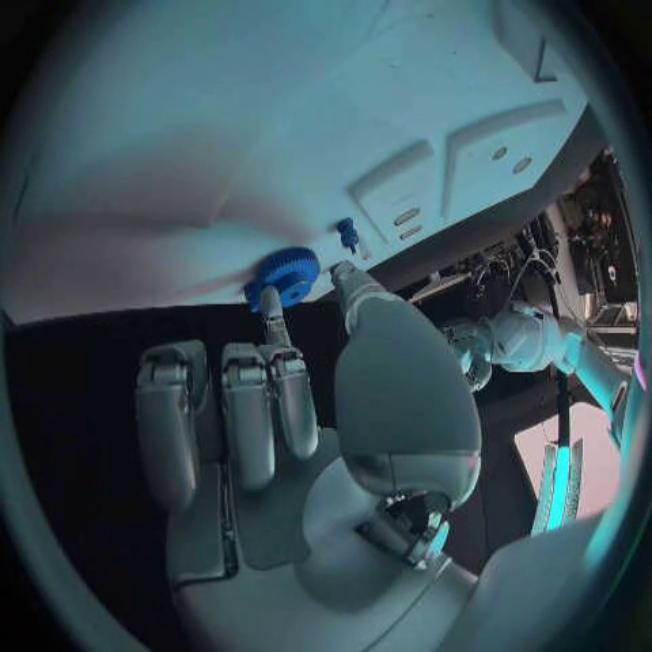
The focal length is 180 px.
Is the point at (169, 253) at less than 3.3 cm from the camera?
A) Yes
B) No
B
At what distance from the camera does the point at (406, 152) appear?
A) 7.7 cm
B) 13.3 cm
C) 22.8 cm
A
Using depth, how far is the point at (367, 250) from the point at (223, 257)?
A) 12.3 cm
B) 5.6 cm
A
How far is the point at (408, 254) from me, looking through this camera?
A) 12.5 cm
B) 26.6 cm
B
